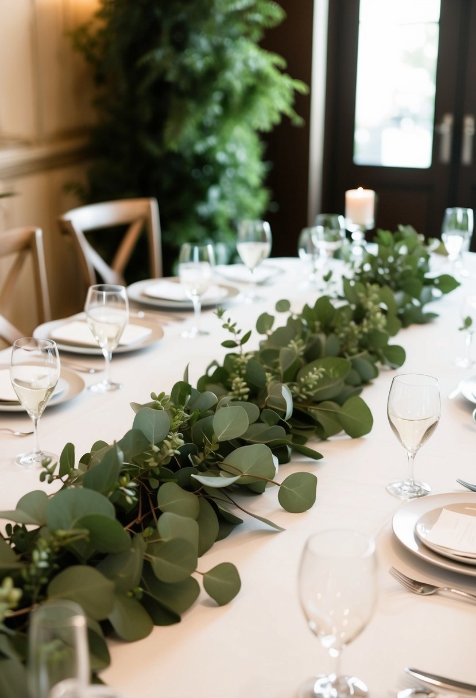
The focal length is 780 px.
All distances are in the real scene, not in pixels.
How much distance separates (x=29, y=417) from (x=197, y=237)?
258 cm

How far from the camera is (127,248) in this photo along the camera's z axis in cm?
279

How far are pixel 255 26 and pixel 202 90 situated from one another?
2.09 ft

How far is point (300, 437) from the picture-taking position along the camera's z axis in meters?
1.19

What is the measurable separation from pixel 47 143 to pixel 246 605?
3.35 m

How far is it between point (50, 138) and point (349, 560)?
11.6 feet

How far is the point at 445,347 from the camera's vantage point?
1.73 m

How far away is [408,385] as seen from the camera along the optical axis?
3.37 ft

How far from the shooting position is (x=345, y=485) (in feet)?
3.58

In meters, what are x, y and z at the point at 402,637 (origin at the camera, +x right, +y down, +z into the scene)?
(0.16, 0.29, 0.77)

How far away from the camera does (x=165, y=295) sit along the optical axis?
6.67 feet

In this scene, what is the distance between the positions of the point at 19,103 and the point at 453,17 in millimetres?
2335

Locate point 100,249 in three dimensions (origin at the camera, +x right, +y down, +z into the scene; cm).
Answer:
(-69, -50, 390)

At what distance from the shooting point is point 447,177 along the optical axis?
14.3ft

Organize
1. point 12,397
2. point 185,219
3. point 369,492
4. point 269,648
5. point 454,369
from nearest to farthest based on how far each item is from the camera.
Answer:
point 269,648
point 369,492
point 12,397
point 454,369
point 185,219

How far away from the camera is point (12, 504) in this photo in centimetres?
102

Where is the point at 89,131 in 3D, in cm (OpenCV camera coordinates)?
(-78, -114, 406)

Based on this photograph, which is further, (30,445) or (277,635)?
(30,445)

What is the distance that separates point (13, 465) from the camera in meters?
1.13

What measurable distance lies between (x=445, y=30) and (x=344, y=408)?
361 cm

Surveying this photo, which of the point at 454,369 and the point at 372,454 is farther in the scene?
the point at 454,369

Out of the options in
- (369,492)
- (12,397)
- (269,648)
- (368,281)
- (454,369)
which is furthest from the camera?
(368,281)

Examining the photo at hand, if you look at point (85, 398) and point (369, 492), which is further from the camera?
point (85, 398)
